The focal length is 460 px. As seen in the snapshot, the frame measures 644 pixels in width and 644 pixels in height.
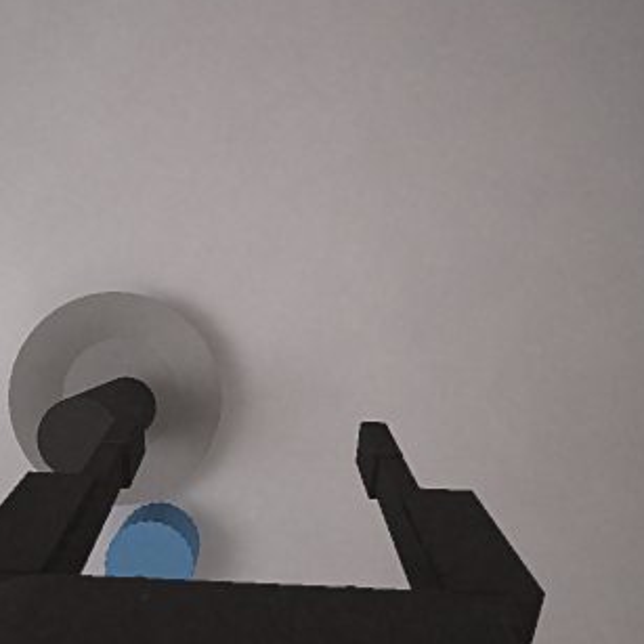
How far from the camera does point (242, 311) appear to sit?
0.327m

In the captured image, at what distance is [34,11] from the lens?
0.305 metres

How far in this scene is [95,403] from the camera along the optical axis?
0.224 meters

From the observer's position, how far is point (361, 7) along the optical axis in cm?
34.2

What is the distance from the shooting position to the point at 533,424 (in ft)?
1.181

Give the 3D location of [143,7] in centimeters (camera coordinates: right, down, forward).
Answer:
(-13.4, -22.6, 31.7)

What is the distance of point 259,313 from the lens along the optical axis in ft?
1.081

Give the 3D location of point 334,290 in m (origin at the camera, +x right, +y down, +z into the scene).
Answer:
(0.003, -0.021, 0.338)

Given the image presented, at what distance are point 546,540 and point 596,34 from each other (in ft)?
1.195

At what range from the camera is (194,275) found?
1.057 feet

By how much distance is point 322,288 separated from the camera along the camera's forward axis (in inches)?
13.25
